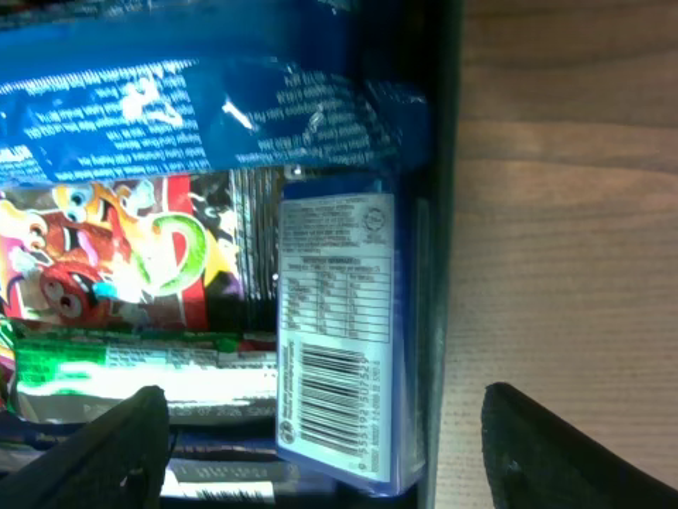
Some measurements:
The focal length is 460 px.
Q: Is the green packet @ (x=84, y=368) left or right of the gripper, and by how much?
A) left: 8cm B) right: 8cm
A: A
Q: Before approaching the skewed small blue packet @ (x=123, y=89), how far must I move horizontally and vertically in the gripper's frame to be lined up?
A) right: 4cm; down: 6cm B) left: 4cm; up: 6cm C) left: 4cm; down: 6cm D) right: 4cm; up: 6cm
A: B
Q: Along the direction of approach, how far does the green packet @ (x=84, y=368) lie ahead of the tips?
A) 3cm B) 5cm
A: B
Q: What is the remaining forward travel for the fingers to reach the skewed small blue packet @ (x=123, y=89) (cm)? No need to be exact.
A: 3cm
